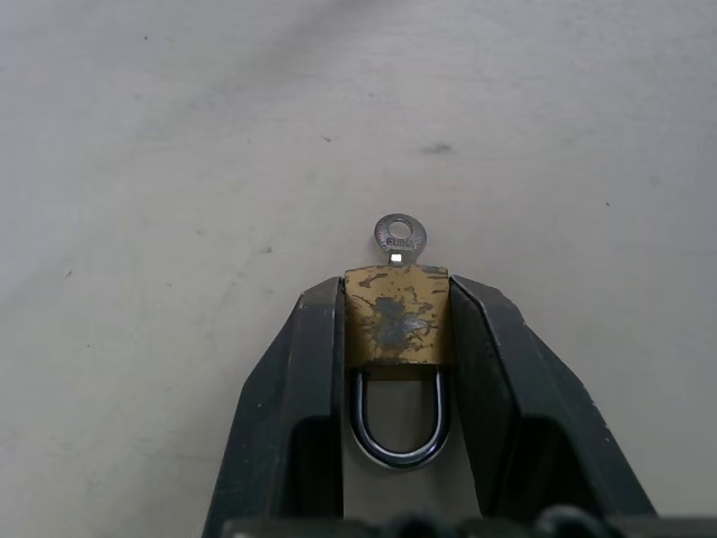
dist the brass padlock at 398,317 to the silver shackle at 398,430, in cm? Answer in JSON. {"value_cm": 2.2}
dist the key at 400,238 to the point at 543,222, in cm? Answer in JSON. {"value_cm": 3.8}
I want to know how far the point at 359,484 is from the point at 396,204. In cm, please. Answer in JSON. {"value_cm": 6.9}
I'd like the distance from the camera to the brass padlock at 398,317. In cm, please. Answer in JSON. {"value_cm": 8.9}
Estimate the true distance between the point at 341,196 and the point at 245,225. In cm, please. Answer in JSON. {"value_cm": 2.7}
Where along the depth axis is the key at 400,238, counting from the camera, in cm? Answer in JSON. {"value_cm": 11.0}
